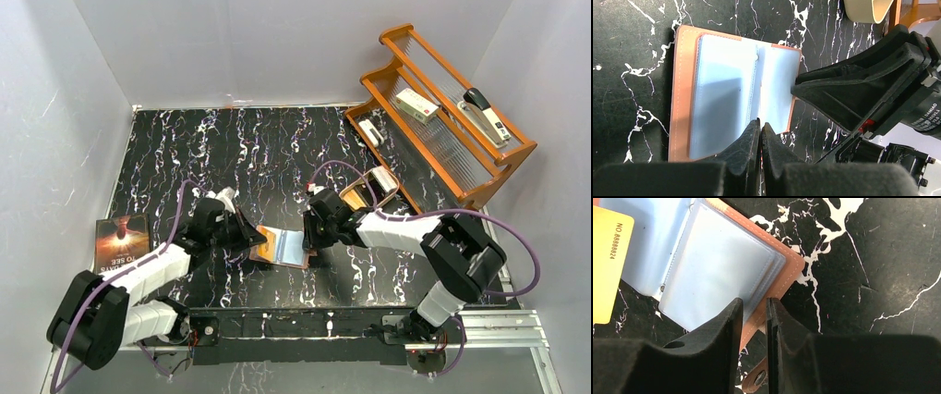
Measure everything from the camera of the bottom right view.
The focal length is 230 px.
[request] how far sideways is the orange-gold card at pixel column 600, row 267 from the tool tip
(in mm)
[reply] left 93 mm
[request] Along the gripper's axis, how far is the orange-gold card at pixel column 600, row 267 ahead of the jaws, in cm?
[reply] 1.2 cm
